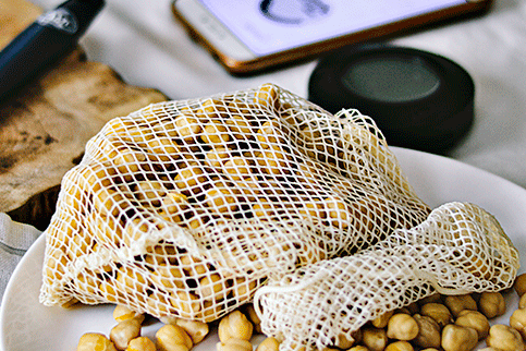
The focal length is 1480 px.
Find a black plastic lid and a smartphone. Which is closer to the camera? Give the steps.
Black plastic lid: pixel (400, 93), depth ≈ 61.7 cm
Smartphone: pixel (329, 4), depth ≈ 70.2 cm
Compare the depths: 61.7 < 70.2
Answer: black plastic lid
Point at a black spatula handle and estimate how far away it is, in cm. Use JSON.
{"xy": [1, 77], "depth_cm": 62.1}
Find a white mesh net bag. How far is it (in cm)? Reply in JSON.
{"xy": [240, 216], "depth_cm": 51.9}
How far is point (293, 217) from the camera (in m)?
0.51
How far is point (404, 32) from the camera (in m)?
0.70
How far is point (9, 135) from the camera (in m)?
0.61
